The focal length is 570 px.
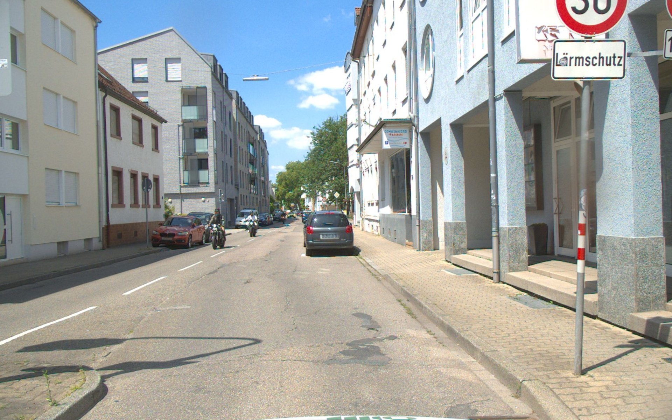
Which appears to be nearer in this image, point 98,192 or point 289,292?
point 289,292

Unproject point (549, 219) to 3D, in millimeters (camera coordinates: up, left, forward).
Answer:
(-266, -4625, 12563)

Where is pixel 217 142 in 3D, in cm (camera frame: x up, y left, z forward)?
(578, 1185, 5400)

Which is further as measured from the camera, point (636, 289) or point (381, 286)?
point (381, 286)

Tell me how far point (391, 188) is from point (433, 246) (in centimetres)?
666

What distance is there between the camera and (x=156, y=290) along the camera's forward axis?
11.6 m

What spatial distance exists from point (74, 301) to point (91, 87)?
16336mm

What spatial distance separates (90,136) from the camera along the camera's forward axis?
79.5ft

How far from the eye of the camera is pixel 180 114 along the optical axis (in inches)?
2038

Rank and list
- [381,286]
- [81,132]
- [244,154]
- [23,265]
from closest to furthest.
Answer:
[381,286] < [23,265] < [81,132] < [244,154]

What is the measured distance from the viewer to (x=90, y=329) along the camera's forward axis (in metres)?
7.56

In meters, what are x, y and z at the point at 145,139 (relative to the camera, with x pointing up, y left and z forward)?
(3.54, 10.92, 31.44)

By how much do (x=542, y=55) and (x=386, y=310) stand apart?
4389mm

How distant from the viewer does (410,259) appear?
53.5 ft

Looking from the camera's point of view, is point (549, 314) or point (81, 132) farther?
point (81, 132)

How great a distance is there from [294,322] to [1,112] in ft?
47.0

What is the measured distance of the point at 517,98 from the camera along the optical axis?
10256 millimetres

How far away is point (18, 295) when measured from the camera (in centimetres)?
1209

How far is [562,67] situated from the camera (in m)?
4.75

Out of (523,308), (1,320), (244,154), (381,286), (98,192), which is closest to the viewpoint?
(523,308)

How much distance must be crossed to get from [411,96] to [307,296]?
10193 millimetres

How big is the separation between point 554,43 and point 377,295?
6645 millimetres

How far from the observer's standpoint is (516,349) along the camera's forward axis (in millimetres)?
5751
